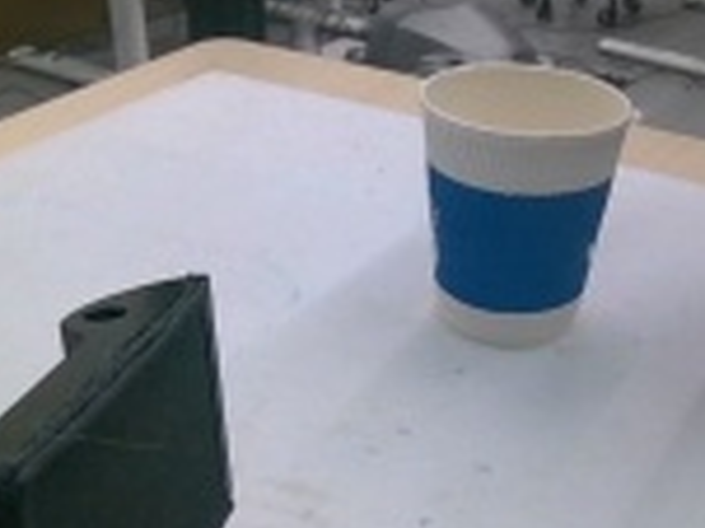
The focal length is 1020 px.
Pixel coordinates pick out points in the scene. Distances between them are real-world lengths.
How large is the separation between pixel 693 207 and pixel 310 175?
0.198 metres

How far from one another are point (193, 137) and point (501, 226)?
0.260m

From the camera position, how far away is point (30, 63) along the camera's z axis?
254.9cm

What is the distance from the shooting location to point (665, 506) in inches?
12.25

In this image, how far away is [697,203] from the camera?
0.512m

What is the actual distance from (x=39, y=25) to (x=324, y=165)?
2.384 m

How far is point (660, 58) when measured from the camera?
2.725 meters

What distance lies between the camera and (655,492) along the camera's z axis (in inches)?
12.49

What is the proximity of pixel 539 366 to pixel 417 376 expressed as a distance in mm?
47

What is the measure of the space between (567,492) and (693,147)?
35.1cm

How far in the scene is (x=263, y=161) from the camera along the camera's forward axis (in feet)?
1.805

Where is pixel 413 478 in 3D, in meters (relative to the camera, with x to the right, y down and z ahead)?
(0.020, 0.069, 0.325)

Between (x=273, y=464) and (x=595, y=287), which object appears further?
(x=595, y=287)

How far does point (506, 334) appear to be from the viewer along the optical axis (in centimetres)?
39.0

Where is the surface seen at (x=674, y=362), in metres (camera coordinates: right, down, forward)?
(0.126, 0.038, 0.382)

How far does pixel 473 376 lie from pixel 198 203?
0.187 metres

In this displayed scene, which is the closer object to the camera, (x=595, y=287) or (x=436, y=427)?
(x=436, y=427)

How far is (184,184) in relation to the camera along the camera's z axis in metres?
0.521

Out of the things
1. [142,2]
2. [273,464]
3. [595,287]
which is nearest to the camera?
[273,464]

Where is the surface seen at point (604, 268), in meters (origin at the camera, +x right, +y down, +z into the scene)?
(0.114, 0.002, 0.447)

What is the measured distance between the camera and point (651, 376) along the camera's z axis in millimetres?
374

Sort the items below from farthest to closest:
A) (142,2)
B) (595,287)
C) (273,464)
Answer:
(142,2)
(595,287)
(273,464)
